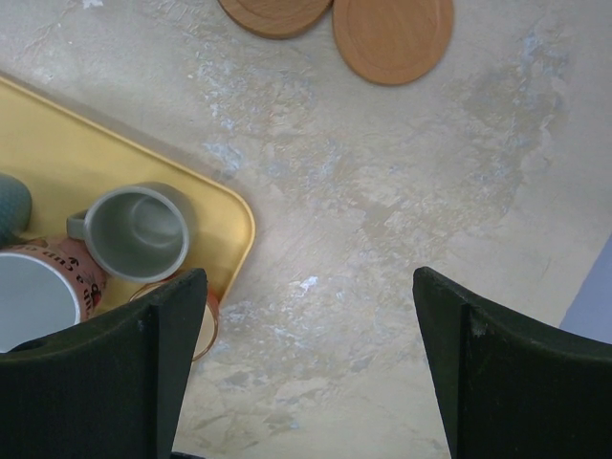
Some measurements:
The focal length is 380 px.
1. Is 'go right' good advice for getting the gripper to the blue mug at [15, 198], judging by the camera view?
no
2. To drag the blue mug at [15, 198] toward the middle of the image, which side of it do you hold, left or right?
right
